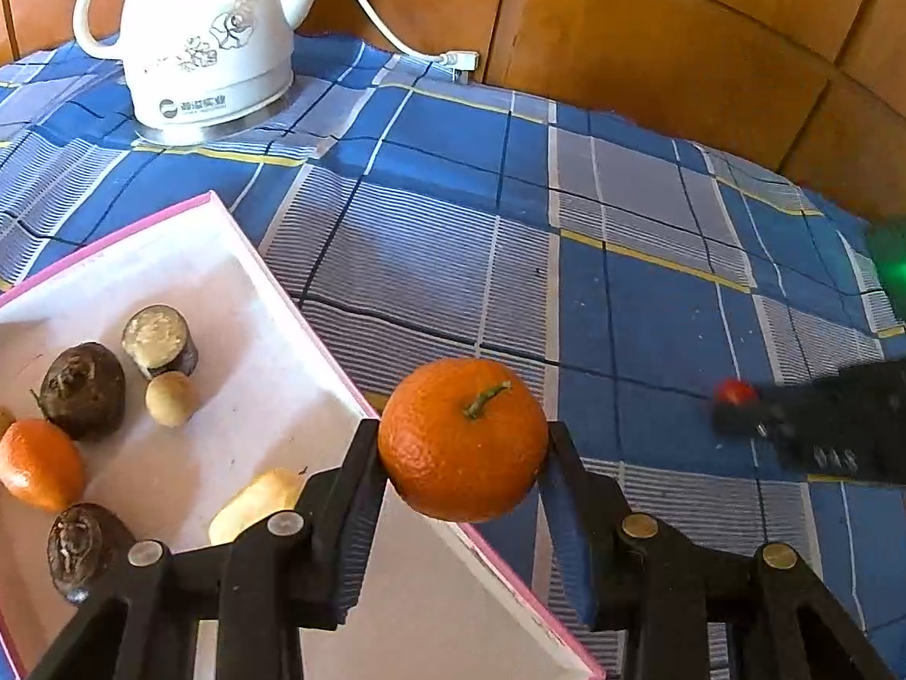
**Is it untrue that the white electric kettle is not left of the tangerine seen at column 462, row 438?
[A] no
[B] yes**
B

**If the tangerine seen at column 462, row 438 were spun around to face directly away from the white electric kettle, which side of the picture would it be facing, left or right?
[A] right
[B] left**
A

**With a gradient filter shading the upper part of the frame, which of the tangerine seen at column 462, row 438 or the white electric kettle receives heavier shading?
[A] the tangerine
[B] the white electric kettle**
B

**Under the rule 'ignore the white electric kettle unless it is the farther of it and the tangerine seen at column 462, row 438 from the lens', is the white electric kettle ignored?
[A] yes
[B] no**
B

**Suppose you list the objects from nearest to farthest relative to the camera. Is the white electric kettle listed later than the tangerine seen at column 462, row 438?
[A] yes
[B] no**
A

